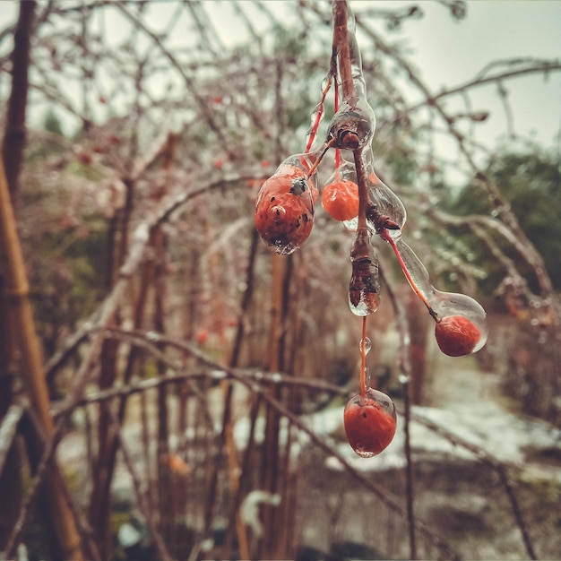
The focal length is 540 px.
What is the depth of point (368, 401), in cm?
10.5
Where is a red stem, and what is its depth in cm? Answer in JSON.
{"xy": [408, 274], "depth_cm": 10.1}
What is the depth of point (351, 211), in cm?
11.1
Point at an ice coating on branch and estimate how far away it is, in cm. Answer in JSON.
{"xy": [364, 277], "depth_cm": 8.8}
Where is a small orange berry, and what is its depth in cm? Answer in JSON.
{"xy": [456, 335], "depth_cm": 10.4}
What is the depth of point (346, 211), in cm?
11.1
